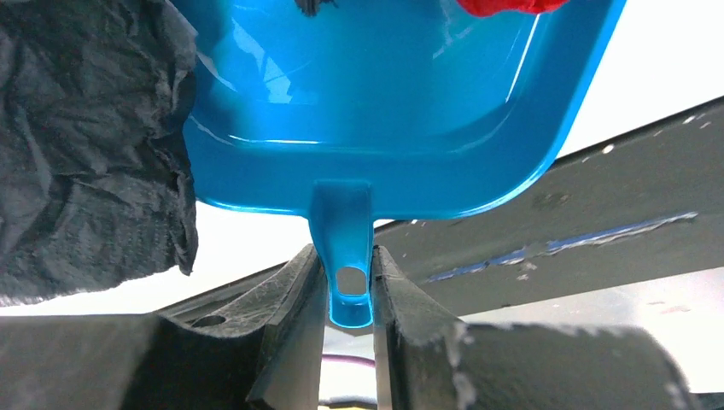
The range from the camera to the surface at (648, 266) is 21 centimetres.
The surface at (293, 38) lies at a distance from the surface at (329, 40) of about 1 centimetre.
Along the camera's viewing axis, the surface at (461, 237) is 20 centimetres out.
From where the picture was taken, the surface at (197, 289) is about 28 centimetres away.
The surface at (233, 90) lies at a distance from the surface at (461, 237) of about 13 centimetres.
